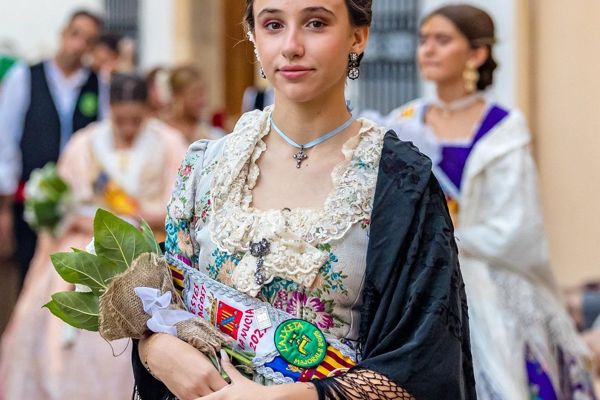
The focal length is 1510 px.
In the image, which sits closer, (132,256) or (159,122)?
(132,256)

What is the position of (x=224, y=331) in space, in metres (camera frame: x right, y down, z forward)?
(-0.15, 0.26, 2.94)

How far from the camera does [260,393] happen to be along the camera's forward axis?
273cm

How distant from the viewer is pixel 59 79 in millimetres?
9111

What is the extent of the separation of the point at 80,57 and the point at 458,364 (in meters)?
6.56

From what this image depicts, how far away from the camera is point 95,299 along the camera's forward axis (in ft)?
9.86

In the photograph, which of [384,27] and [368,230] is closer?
[368,230]

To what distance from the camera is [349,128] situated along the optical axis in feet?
9.92

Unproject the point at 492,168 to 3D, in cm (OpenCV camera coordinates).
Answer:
(64, -10, 501)

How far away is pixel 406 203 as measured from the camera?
287 centimetres

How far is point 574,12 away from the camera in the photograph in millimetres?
10077

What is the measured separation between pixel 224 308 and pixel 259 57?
0.49m

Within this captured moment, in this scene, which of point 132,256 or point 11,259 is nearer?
point 132,256

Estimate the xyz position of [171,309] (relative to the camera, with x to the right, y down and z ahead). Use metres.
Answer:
(-0.25, 0.21, 2.94)

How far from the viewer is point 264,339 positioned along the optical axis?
2.88 m

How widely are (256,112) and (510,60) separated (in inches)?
291

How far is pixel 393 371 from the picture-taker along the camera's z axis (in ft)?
9.13

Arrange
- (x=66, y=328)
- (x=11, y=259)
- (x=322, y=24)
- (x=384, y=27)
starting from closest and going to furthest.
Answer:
1. (x=322, y=24)
2. (x=66, y=328)
3. (x=11, y=259)
4. (x=384, y=27)

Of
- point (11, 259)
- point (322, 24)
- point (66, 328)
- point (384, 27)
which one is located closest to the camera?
point (322, 24)

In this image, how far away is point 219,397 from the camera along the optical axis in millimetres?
2732

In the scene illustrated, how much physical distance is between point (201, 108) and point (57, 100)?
3.71ft

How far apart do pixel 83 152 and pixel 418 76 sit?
217 inches

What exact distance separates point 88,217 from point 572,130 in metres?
4.31
